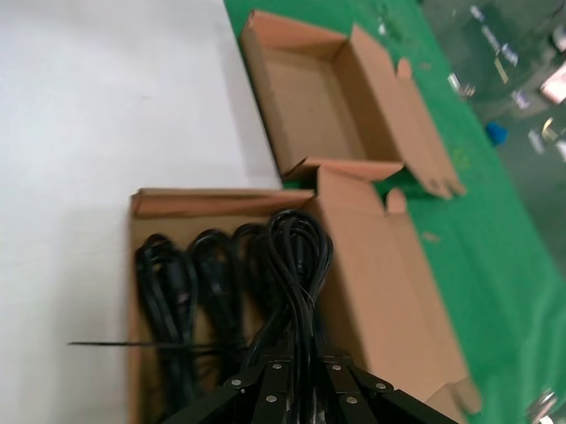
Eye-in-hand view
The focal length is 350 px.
Operator: Checking: how far is the surface at (64, 106) from my camera right now? Report lengths in cm.
Robot: 32.8
Operator: Checking: how far is the surface at (237, 22) from my camera right now? Report lengths in cm.
Robot: 51.5
Operator: Checking: how far is the surface at (376, 169) from my camera right now? Report lengths in cm.
Robot: 46.2
Operator: Checking: how far is the surface at (535, 110) from my camera right now? Report lengths in cm.
Robot: 309.5
